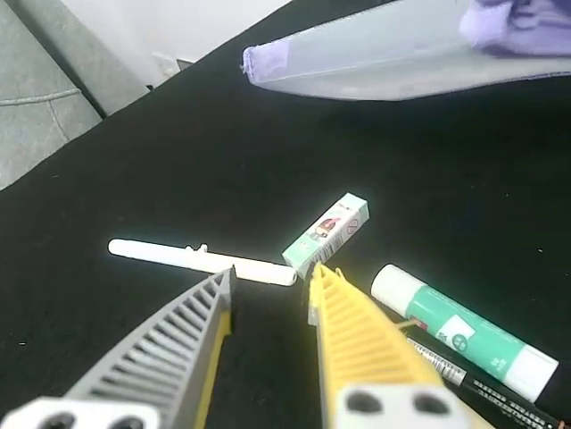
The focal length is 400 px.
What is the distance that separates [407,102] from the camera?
0.34m

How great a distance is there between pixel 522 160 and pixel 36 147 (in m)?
0.51

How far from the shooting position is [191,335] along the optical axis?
0.10 metres

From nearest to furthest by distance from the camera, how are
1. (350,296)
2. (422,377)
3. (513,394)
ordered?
1. (422,377)
2. (350,296)
3. (513,394)

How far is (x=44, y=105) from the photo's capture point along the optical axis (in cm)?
49.3

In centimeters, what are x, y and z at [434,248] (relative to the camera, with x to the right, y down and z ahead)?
(9.3, 2.3, 24.0)

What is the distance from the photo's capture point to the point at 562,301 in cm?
19.9

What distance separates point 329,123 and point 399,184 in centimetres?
10.0

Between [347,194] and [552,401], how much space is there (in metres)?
0.15

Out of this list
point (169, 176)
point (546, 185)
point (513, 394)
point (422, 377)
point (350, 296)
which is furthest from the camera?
point (169, 176)

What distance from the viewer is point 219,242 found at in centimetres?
29.3

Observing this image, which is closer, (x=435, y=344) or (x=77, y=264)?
(x=435, y=344)

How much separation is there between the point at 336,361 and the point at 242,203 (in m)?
0.23

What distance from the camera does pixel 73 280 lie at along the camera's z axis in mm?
309

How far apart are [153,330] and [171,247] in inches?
8.18

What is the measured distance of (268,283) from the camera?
255 millimetres

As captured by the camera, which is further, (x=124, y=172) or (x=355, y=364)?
(x=124, y=172)

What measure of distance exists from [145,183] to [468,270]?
27.4 cm

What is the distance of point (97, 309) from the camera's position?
0.922 feet

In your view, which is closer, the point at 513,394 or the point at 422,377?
the point at 422,377

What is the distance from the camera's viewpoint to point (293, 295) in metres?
0.24

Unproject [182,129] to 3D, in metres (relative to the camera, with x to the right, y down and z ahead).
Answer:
(-0.096, -0.082, 0.417)

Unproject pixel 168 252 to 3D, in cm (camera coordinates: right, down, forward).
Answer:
(-7.8, 3.2, 29.6)
